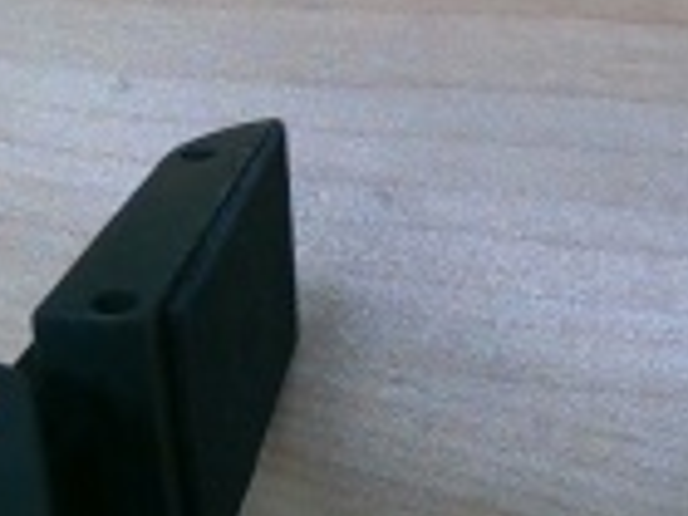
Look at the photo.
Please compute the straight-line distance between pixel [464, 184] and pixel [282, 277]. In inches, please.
Approx. 1.1 inches.
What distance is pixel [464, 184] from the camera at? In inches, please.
Approx. 4.6 inches.
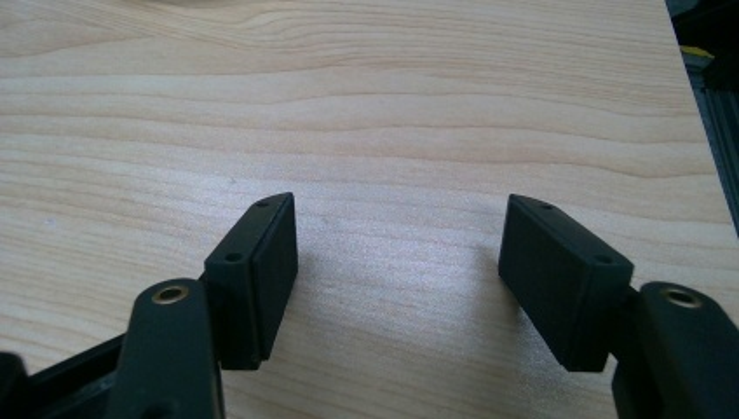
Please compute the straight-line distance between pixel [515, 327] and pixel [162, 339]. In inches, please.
Approx. 3.4 inches.
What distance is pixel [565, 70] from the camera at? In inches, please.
Approx. 5.8 inches.
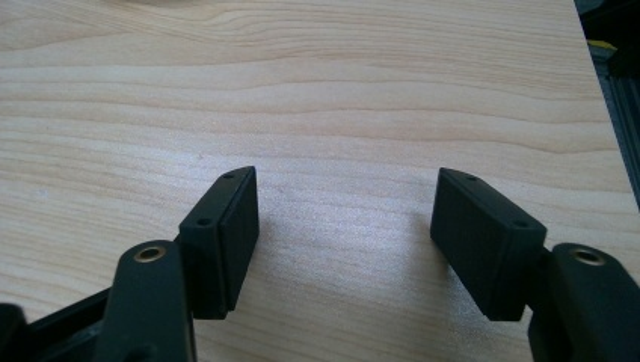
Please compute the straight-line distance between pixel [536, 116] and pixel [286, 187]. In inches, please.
Approx. 4.2 inches.
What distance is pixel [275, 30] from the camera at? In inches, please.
Approx. 6.2 inches.
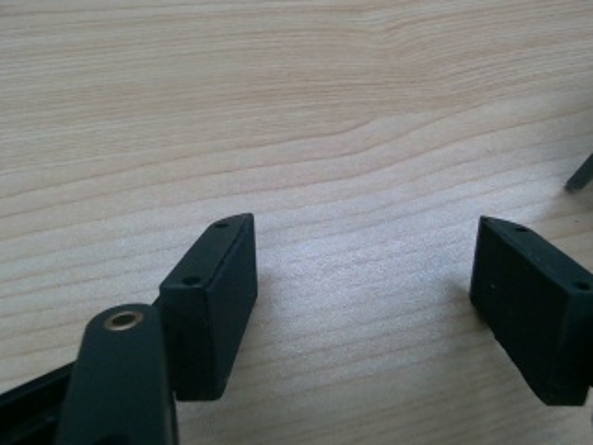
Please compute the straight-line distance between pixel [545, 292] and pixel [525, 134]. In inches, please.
Approx. 3.5 inches.
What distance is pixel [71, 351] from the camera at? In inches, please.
Approx. 4.2 inches.
